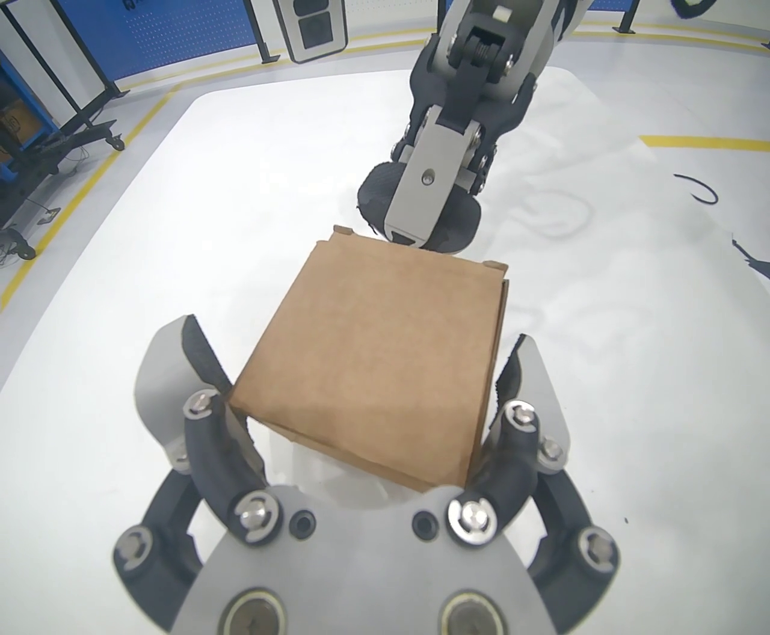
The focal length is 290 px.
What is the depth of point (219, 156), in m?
0.342
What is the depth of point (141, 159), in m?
1.696
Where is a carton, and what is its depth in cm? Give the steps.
Pixel: (385, 362)
Endpoints: (262, 335), (490, 384)
Apparent size = sqrt((490 - 262)^2 + (384 - 335)^2) = 233 px
Actual size: about 8.0 cm
Depth = focal length * actual size / apparent size = 290 * 8.0 / 233 = 10.0 cm
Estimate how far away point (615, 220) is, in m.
0.235
